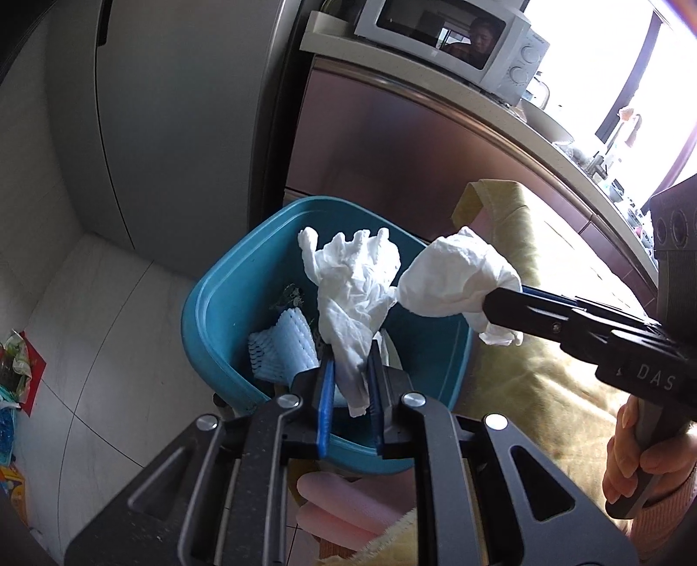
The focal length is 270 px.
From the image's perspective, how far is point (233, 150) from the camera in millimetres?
433

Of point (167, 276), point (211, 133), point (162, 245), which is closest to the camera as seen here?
point (211, 133)

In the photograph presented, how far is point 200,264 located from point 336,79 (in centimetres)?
64.7

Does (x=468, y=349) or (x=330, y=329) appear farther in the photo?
(x=468, y=349)

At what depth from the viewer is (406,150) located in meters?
0.473

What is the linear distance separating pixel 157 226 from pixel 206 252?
0.628 ft

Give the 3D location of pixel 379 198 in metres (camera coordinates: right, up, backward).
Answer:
(0.063, 0.183, -0.575)

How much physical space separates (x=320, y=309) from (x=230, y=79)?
0.449 meters

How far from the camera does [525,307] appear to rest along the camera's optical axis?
0.340ft

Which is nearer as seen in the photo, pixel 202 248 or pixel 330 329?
pixel 330 329

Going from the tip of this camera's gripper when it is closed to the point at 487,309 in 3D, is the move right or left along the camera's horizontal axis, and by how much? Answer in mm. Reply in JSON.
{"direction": "right", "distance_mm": 65}

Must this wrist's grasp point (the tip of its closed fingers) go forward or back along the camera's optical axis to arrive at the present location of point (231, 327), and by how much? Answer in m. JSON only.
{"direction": "forward", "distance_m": 0.088}

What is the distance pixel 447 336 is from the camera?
0.726 ft

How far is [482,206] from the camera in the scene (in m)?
0.392

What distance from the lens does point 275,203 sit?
658 mm

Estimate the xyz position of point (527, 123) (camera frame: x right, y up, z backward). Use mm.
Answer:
(447, 400, -481)

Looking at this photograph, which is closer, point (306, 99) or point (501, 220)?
point (501, 220)

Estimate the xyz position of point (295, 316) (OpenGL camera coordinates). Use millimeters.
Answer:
(-50, -32, -238)

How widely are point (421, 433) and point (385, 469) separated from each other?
76mm

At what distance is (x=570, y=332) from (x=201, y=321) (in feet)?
0.634

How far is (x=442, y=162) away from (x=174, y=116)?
0.555 m

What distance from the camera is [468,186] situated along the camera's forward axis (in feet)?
1.333

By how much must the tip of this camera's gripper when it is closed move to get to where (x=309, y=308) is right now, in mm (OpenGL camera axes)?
(-50, 2, -184)

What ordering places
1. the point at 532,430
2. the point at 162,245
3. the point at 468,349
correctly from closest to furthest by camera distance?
the point at 532,430, the point at 468,349, the point at 162,245

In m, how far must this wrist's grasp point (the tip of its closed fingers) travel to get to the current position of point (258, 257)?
0.122

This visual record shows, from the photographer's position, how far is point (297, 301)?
0.965ft

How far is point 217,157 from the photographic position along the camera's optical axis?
0.448 meters
